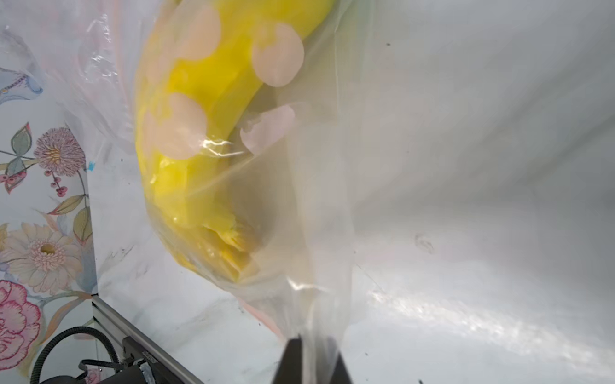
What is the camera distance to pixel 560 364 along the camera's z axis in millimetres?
129

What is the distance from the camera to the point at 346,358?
0.673ft

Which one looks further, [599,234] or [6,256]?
[6,256]

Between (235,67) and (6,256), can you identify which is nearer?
(235,67)

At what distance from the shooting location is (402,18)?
0.157m

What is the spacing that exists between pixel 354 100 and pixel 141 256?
39.2 cm

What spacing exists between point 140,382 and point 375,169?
42.9 cm

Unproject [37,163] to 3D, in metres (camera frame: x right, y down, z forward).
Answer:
(-0.523, -0.051, 0.604)

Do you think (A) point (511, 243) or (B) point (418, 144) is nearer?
(A) point (511, 243)

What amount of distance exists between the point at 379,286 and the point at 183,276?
0.830 ft

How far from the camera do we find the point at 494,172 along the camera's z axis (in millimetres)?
137

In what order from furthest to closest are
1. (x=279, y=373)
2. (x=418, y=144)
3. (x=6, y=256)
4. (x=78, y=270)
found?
(x=78, y=270) > (x=6, y=256) > (x=418, y=144) > (x=279, y=373)

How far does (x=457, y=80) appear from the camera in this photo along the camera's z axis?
0.469ft

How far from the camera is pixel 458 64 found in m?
0.142

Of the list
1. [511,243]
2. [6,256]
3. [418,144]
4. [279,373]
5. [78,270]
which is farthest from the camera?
[78,270]

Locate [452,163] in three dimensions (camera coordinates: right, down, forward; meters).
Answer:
(0.070, -0.013, 0.148)

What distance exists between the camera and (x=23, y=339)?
59.2cm

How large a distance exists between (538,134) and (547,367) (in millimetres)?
92

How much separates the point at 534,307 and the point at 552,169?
0.056m

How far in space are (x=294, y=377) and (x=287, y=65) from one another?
13.0 centimetres

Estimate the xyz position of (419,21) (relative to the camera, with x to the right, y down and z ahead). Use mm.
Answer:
(56, -79, 151)

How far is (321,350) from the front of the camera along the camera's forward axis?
0.088m

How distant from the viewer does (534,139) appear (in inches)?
4.97
